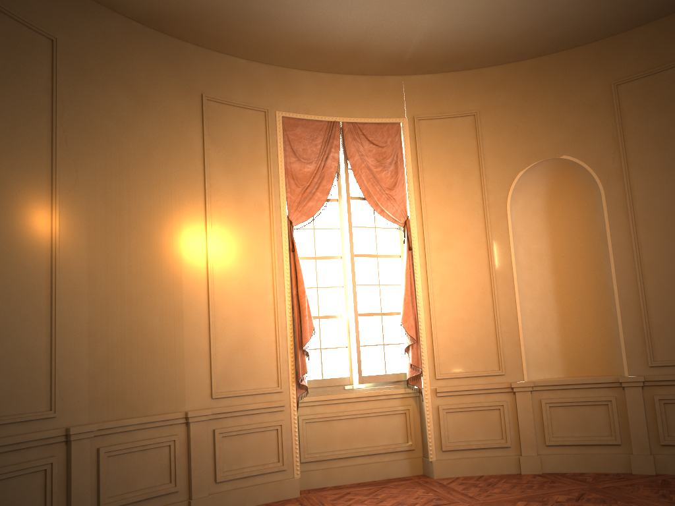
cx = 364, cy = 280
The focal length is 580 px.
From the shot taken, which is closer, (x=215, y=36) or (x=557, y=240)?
(x=215, y=36)

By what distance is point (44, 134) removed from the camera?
4225 mm

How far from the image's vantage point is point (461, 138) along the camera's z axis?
6284mm

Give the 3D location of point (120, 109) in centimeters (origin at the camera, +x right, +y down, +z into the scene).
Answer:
(-202, -141, 485)

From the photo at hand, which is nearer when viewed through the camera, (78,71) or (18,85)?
(18,85)

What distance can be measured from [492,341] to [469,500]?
1.70 metres

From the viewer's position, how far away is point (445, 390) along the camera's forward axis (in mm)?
5896

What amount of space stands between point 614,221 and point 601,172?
1.66 ft

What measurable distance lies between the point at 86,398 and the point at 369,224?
322 centimetres

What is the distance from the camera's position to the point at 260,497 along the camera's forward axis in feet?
17.1

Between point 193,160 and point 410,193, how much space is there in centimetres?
223

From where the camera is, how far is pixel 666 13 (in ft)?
18.2

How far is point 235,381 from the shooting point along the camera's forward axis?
527 centimetres

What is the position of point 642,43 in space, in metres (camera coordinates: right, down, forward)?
(2.71, -2.31, 5.70)

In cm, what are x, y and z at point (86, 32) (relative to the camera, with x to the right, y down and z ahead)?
(-222, -198, 467)

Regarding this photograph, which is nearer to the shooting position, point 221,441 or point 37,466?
point 37,466

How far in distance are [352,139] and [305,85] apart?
73cm

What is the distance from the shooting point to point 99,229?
4541 mm

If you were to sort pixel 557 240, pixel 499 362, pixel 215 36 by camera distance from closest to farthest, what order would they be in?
pixel 215 36
pixel 499 362
pixel 557 240

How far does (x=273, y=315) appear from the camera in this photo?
5.58 m

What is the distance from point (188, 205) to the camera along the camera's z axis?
5219 millimetres

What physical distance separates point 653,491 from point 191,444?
379 centimetres

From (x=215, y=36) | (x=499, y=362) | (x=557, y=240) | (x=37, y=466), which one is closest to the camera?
(x=37, y=466)
